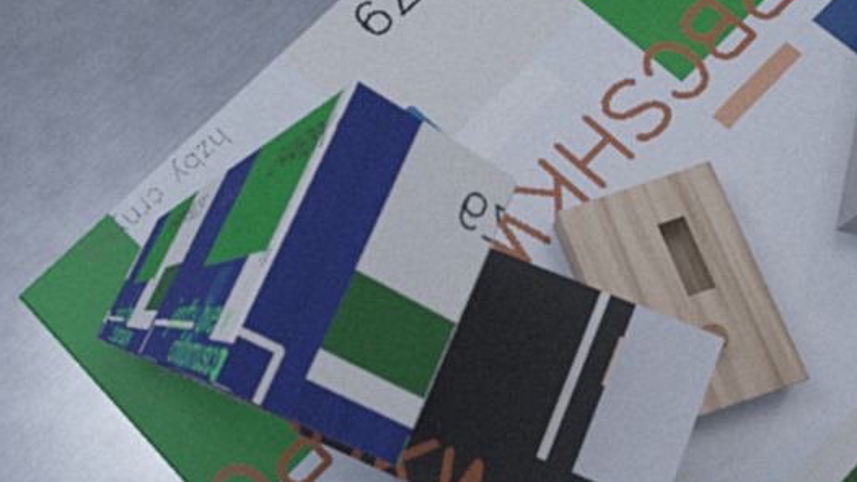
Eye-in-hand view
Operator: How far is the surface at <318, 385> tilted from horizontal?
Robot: 29°
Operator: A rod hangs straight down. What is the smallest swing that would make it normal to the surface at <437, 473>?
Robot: 0°
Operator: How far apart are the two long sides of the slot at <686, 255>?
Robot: 1 centimeter
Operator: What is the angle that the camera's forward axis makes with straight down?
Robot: 17°
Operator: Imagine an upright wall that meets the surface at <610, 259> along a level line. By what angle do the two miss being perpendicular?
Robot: 0°
